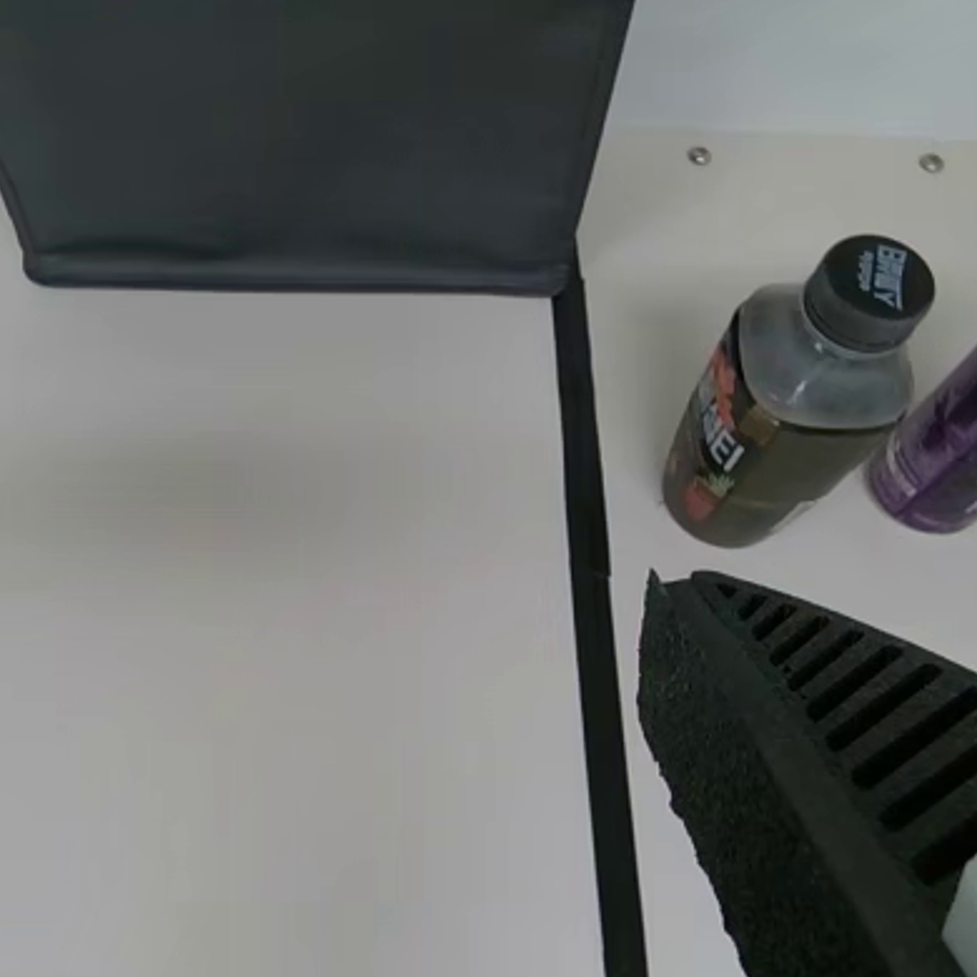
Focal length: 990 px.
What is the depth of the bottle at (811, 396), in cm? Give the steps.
Physical span ≈ 7.3 cm
Endpoints: (717, 346), (885, 436)
Span in pixels = sqrt((885 - 717)^2 + (436 - 346)^2) = 191 px
Distance = focal length * physical span / span in pixels = 990 * 7.3 / 191 = 37.8 cm
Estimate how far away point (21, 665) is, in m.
0.450
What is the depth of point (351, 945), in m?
0.402
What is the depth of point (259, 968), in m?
0.398
